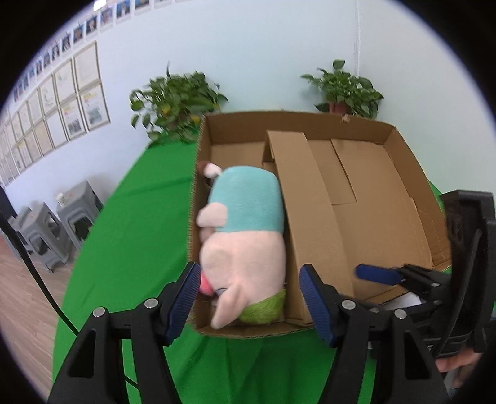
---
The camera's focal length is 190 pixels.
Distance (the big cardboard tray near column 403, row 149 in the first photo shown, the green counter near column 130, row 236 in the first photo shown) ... 66.7 cm
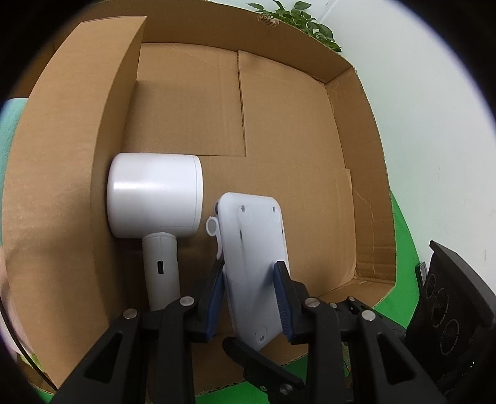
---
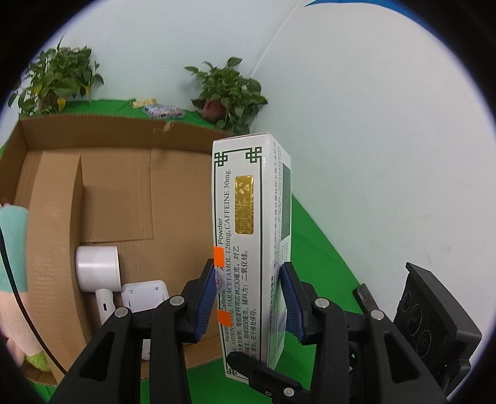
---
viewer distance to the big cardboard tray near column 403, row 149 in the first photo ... 32.8 cm
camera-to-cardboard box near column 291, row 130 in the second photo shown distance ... 22.4 cm
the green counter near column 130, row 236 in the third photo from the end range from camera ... 36.1 cm
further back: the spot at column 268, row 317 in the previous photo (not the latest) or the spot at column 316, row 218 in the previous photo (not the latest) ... The spot at column 316, row 218 in the previous photo (not the latest)
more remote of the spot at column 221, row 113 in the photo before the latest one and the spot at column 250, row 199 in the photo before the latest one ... The spot at column 221, row 113 in the photo before the latest one
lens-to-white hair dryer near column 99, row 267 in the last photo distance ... 16.6 cm
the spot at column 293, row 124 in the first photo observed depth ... 36.1 cm
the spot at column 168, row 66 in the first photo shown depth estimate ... 81.9 cm
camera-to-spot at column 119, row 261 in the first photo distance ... 31.2 cm
